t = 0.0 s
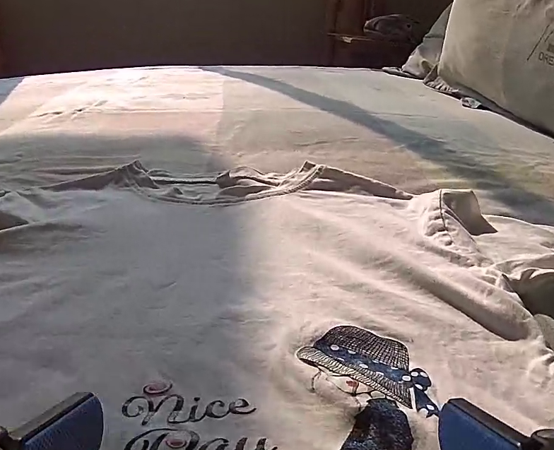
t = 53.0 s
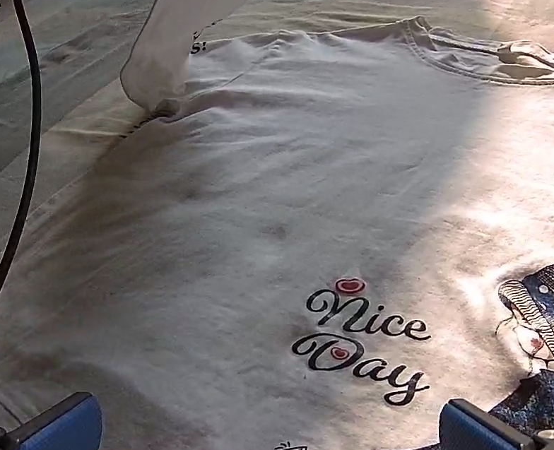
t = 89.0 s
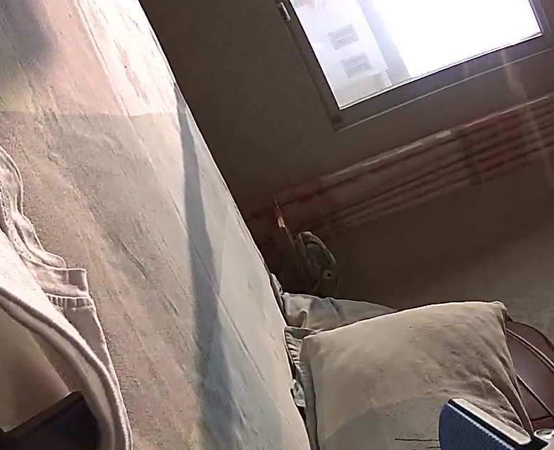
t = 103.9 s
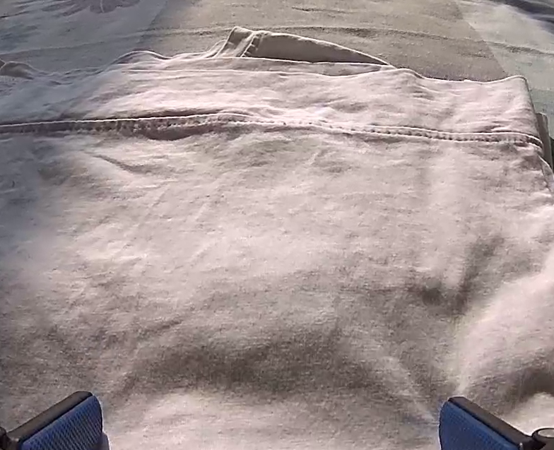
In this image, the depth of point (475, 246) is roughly 183 mm.
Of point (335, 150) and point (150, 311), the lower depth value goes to point (150, 311).
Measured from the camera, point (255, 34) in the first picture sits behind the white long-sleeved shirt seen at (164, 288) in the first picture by 2092 mm.
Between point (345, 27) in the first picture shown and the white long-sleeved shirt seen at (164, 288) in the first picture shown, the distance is 2247 mm.
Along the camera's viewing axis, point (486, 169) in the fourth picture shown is 216 mm out.
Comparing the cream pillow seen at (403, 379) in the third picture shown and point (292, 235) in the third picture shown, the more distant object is point (292, 235) in the third picture shown.
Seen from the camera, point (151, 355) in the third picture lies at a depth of 324 mm.
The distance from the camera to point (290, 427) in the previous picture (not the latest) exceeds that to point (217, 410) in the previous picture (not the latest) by 254 mm.
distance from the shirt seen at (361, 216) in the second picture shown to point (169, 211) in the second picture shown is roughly 124 mm
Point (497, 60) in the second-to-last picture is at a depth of 2369 mm.
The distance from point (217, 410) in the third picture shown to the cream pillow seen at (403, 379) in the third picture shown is 428 mm.
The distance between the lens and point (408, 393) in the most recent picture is 144 mm.
